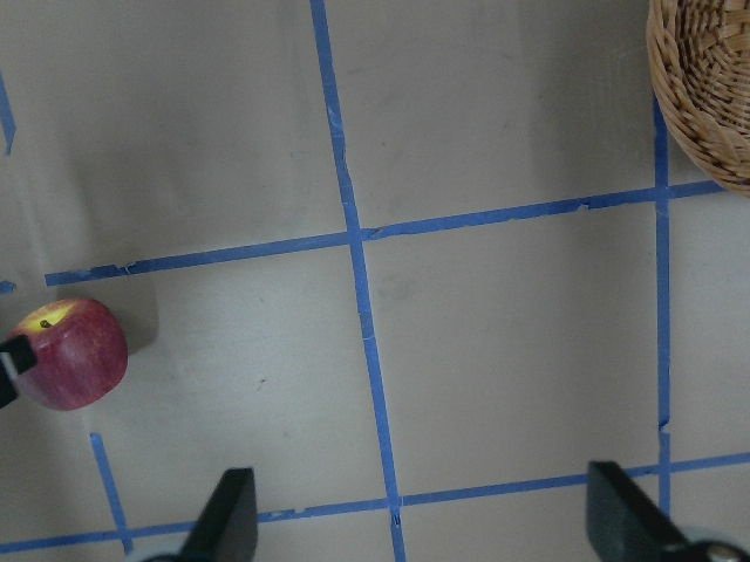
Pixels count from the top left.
Which vertical rule-of-thirds line is the apple at 76,338 farther from: right or left?
right
If horizontal pixel positions are counted from the image's left edge, is the apple at 76,338's value larger or smaller than the gripper's?
smaller
